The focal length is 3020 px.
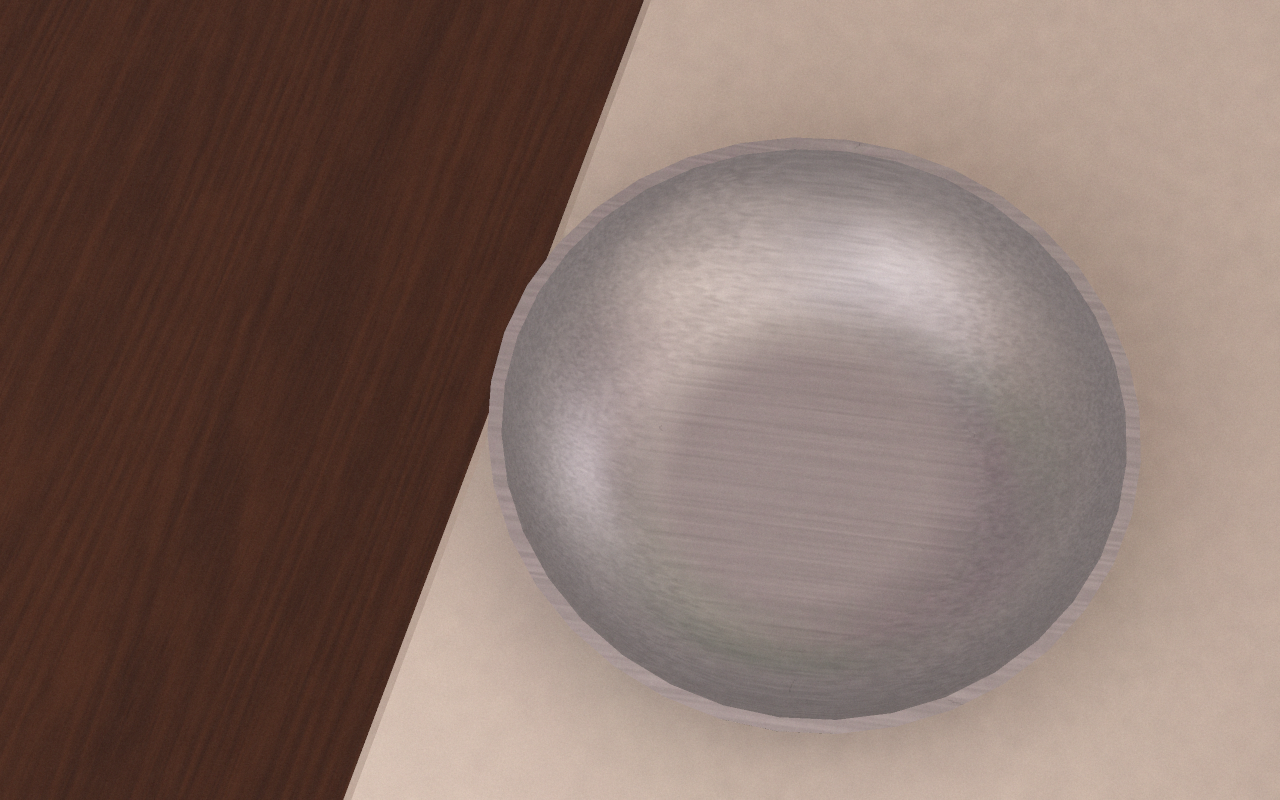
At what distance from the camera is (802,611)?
657 millimetres

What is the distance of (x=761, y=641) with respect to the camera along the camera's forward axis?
65.2 cm

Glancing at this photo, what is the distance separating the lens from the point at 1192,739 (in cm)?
65.0

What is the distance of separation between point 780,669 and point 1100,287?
0.405 ft

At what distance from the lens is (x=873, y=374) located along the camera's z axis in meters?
0.681

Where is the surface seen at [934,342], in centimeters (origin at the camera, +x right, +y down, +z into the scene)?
(6.6, -1.3, 68.1)

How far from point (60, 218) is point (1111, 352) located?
89.7 centimetres

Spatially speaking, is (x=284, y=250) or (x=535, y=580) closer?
(x=535, y=580)

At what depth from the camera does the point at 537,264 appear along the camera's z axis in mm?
1450

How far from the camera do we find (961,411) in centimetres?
67.7

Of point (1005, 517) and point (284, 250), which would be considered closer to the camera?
point (1005, 517)

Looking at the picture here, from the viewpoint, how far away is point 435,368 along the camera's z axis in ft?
4.681

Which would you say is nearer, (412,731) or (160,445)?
(412,731)

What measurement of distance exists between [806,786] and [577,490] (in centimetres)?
8.1

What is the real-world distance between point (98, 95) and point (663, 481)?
878mm

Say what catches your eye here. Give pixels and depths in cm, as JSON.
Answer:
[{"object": "bowl", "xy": [814, 435], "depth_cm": 67.5}]

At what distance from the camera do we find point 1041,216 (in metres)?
0.703

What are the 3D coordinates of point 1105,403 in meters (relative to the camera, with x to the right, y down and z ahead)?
(0.101, 0.001, 0.653)
